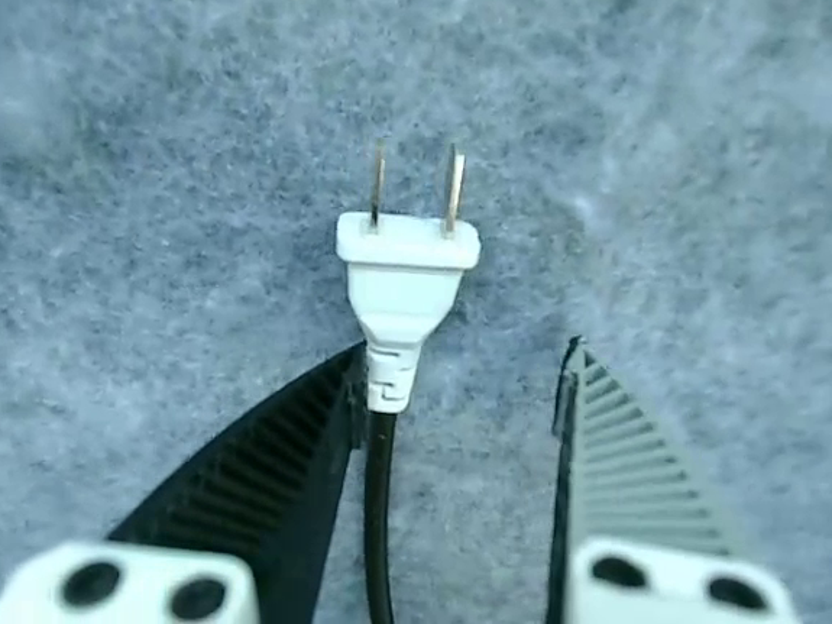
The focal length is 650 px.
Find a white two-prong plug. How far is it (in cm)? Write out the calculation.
Position in the image: (405, 261)
Edges: (348, 285), (476, 261)
Apparent size = √((476 - 348)² + (285 - 261)²) = 130 px
Actual size ≈ 2.2 cm
Depth = focal length × actual size / apparent size = 650 × 2.2 / 130 = 11.0 cm
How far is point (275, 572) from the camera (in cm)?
8.0
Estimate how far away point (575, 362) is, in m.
0.118
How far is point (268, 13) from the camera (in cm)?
10.6
